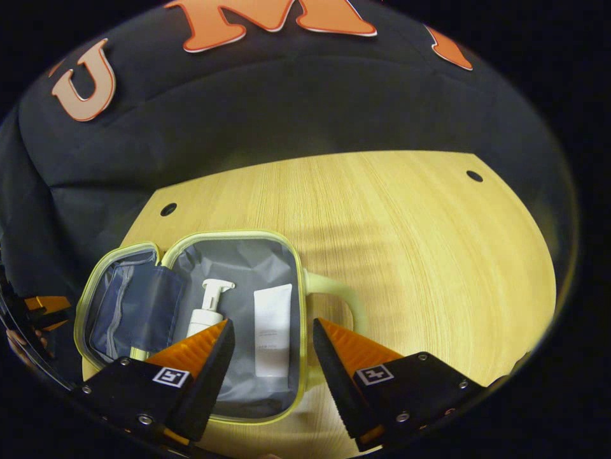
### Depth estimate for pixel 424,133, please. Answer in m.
Roughly 0.404 m.

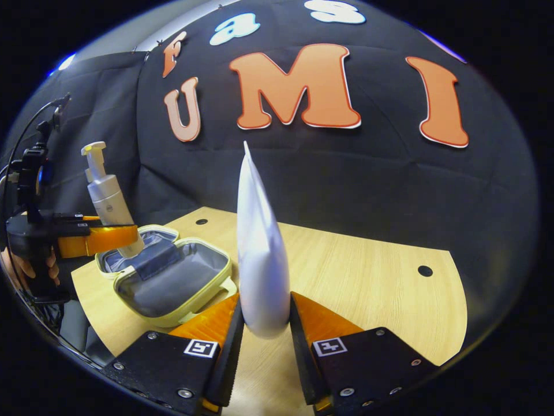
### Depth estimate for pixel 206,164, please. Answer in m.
Roughly 0.676 m.

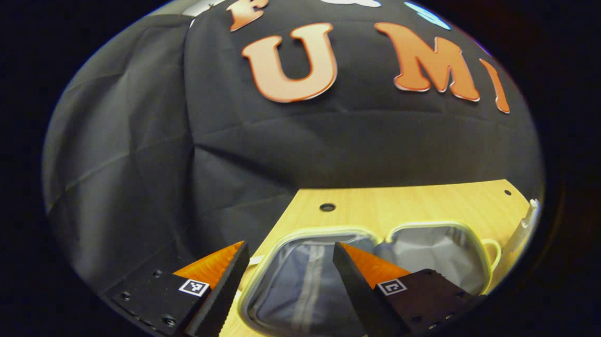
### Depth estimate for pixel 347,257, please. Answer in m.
Roughly 0.112 m.

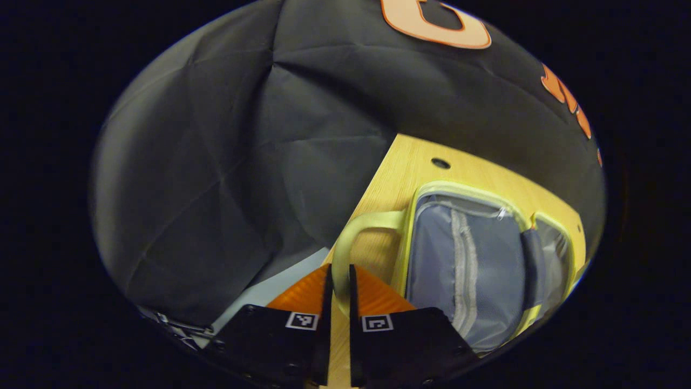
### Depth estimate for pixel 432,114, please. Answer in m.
Roughly 0.394 m.

